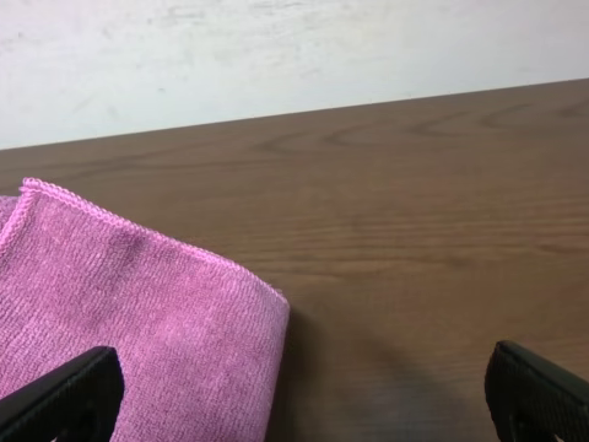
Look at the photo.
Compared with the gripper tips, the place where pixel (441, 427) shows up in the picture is lower.
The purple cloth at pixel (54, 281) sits 5.0in from the gripper's fingertips.
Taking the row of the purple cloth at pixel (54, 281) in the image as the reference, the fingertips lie below it.
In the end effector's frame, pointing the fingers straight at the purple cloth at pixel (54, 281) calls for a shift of 4.1in left and 1.0in down.
